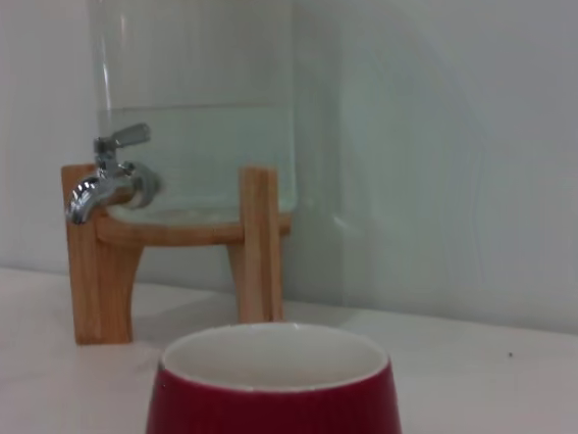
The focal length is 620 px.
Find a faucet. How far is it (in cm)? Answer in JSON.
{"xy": [107, 184], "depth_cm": 40.5}
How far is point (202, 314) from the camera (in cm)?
57.0
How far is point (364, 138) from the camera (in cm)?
55.3
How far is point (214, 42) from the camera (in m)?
0.422
